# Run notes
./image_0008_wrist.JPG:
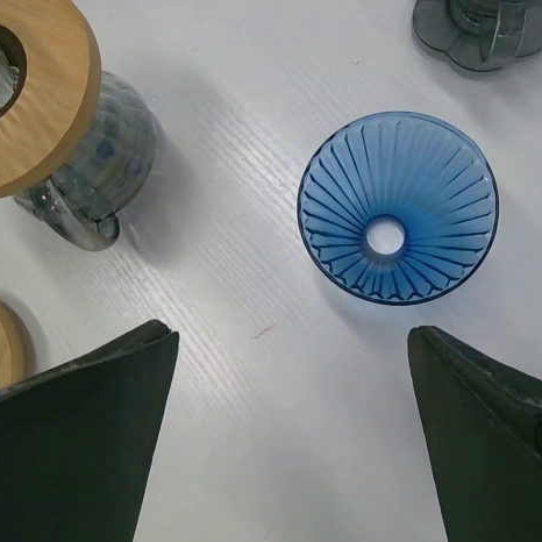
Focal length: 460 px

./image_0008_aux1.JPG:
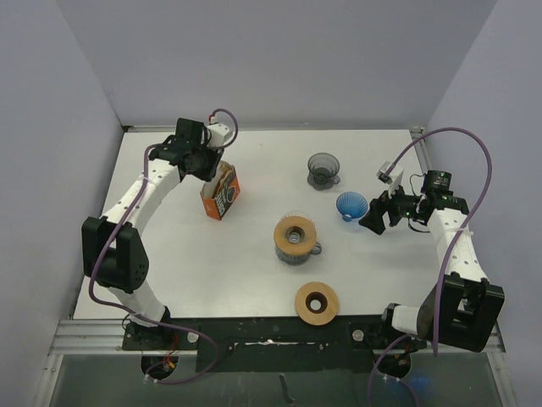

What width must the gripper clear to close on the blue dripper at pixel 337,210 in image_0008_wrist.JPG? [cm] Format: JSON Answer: {"answer_cm": 9.3}
